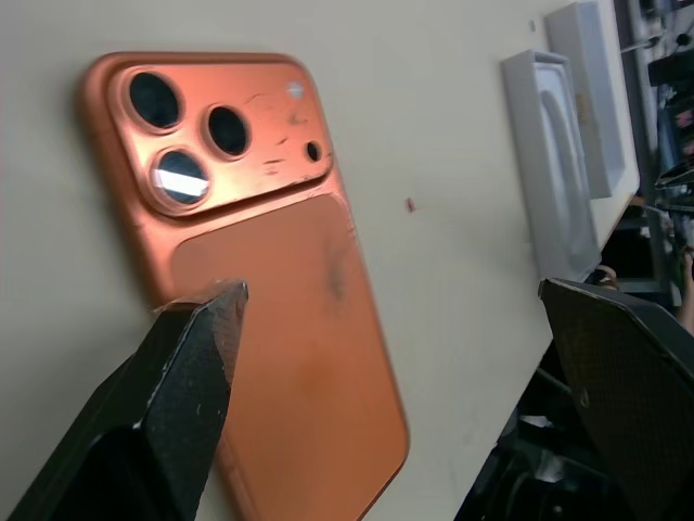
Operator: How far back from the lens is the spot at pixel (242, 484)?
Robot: 11.0 centimeters, roughly.
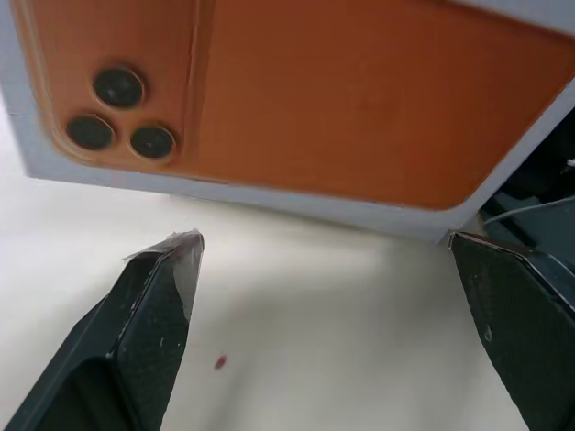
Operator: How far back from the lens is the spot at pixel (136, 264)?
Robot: 7.1 centimeters, roughly.
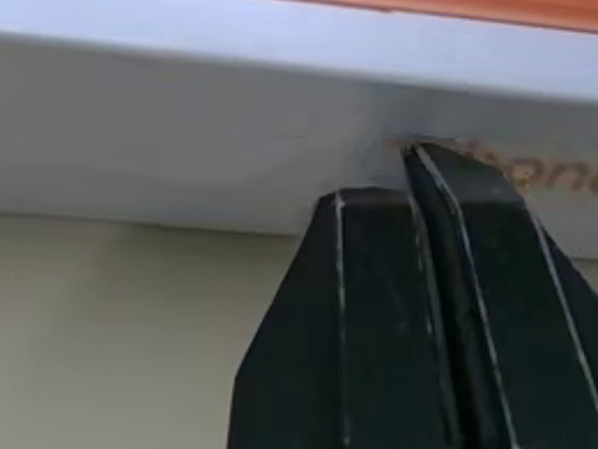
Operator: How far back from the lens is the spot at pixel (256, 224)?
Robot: 12.3 centimeters, roughly.
